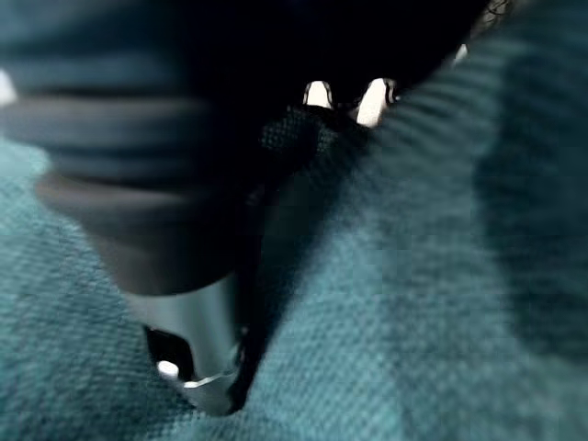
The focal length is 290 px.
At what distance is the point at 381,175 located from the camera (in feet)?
0.258

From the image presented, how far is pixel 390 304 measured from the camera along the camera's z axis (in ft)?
0.246

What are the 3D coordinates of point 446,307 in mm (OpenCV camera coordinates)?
(40, 17, 70)

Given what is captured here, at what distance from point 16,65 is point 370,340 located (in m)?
0.083

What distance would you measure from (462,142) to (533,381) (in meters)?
0.045

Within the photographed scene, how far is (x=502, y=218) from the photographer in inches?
2.01

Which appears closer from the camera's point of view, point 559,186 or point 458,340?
point 559,186

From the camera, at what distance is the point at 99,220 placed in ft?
0.150

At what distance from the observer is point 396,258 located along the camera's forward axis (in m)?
0.079

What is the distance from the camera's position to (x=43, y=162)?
0.093 meters

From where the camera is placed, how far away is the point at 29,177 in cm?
7.9

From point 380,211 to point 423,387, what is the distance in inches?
1.73

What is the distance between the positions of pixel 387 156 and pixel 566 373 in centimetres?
5.6

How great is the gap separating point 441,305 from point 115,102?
7.7 centimetres

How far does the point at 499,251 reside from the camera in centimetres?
5.2

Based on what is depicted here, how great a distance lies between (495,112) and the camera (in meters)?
0.054

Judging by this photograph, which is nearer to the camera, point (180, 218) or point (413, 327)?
point (180, 218)

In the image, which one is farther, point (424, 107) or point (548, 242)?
point (424, 107)

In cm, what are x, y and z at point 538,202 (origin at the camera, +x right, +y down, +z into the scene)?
(3.7, -0.5, 4.2)

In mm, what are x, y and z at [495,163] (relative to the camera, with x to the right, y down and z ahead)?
(39, -13, 53)

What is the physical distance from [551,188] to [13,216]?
11.4cm
